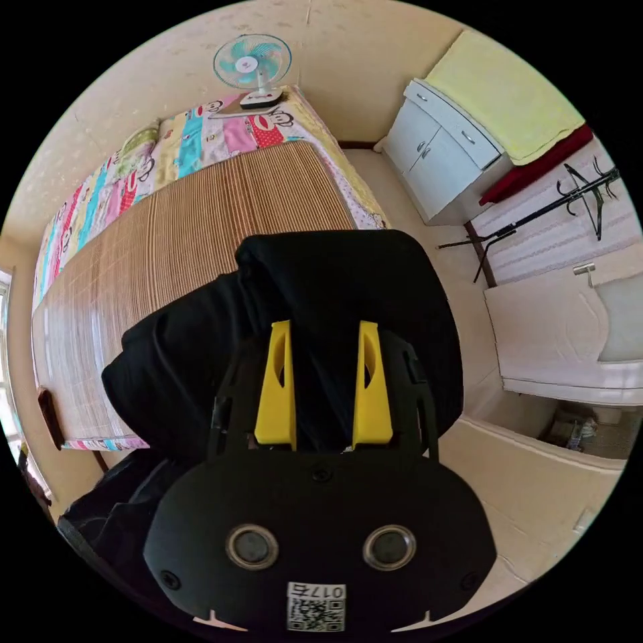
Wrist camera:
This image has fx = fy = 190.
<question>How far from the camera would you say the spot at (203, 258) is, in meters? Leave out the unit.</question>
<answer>0.392</answer>
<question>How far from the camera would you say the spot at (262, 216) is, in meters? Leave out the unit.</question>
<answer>0.405</answer>
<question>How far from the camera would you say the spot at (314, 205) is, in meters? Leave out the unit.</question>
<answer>0.413</answer>
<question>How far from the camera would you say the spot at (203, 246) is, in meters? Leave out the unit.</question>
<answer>0.394</answer>
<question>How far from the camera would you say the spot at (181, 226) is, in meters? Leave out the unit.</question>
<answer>0.394</answer>
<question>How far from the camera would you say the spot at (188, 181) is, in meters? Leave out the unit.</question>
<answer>0.403</answer>
